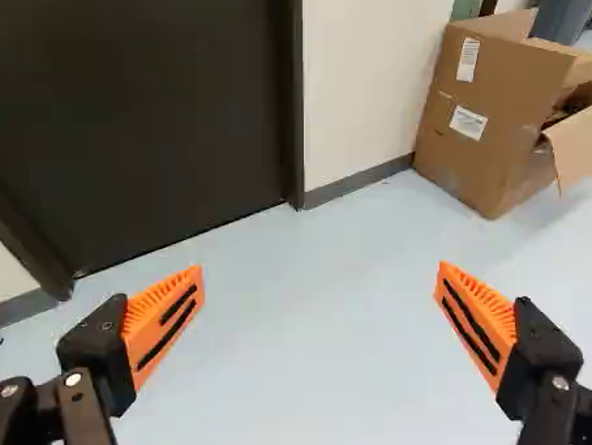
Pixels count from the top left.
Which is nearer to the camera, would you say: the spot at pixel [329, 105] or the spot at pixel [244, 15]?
The spot at pixel [244, 15]
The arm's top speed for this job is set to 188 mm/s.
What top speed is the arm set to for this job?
The arm's top speed is set to 188 mm/s.
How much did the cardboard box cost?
The photo doesn't show what the box cost, so I can't tell.
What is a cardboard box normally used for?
It is normally used for packing, storing or shipping things.
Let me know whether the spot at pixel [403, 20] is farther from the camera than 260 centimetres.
No
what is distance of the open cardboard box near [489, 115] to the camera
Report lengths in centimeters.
~111.3 centimetres
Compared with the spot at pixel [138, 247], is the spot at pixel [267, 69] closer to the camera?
Yes
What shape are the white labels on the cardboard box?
Rectangular
